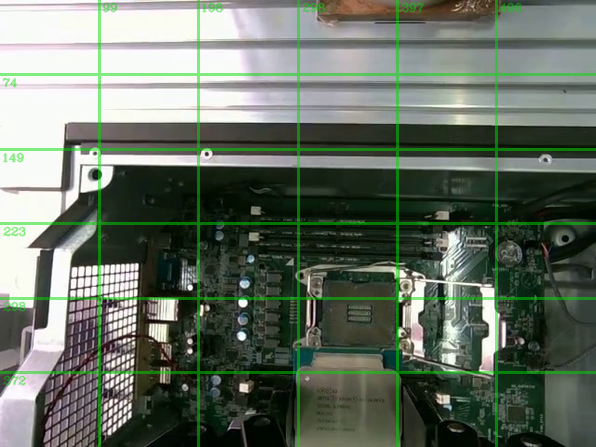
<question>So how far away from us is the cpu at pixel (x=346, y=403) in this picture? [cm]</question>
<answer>13.9</answer>
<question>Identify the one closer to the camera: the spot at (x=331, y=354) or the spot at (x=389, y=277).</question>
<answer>spot at (x=331, y=354)</answer>
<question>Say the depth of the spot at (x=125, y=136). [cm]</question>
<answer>15.7</answer>
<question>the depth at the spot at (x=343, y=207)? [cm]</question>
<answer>29.6</answer>
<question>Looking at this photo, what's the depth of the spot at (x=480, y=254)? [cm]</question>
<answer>28.8</answer>
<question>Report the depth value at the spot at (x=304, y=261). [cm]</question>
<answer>29.5</answer>
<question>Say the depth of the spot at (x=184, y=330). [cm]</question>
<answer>29.7</answer>
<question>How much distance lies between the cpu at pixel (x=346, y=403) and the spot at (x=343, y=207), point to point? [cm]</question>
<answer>17.8</answer>
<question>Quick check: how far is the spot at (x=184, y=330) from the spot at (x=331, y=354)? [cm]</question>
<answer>18.7</answer>
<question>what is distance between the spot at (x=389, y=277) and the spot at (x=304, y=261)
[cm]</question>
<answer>6.8</answer>
